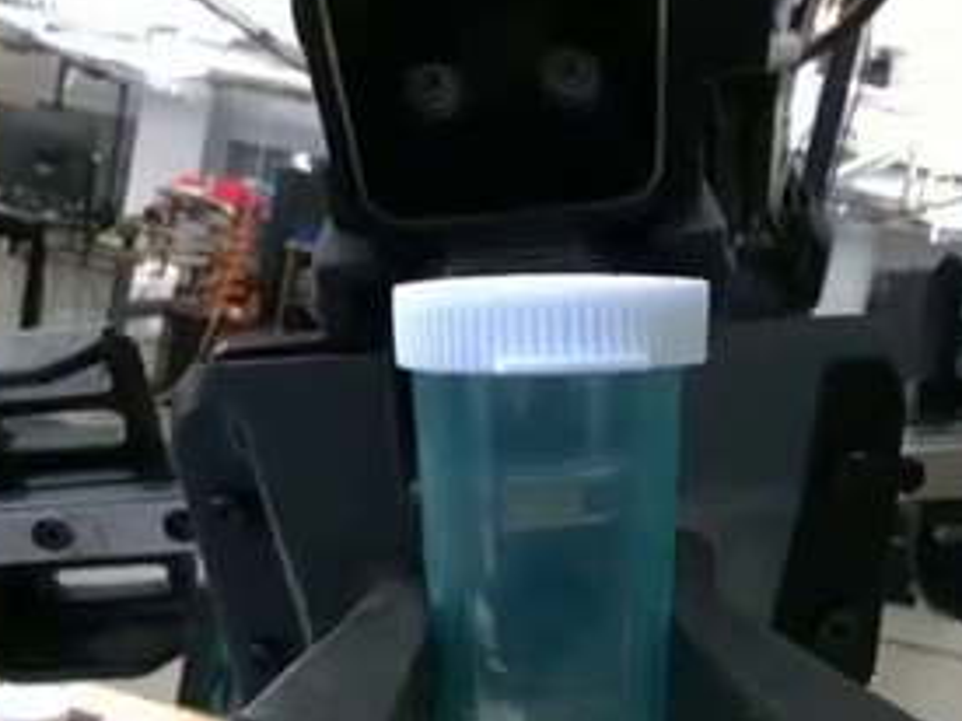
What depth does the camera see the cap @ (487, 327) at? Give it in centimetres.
Roughly 8.9 centimetres.

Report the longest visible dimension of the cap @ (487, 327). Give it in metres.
Roughly 0.025 metres.

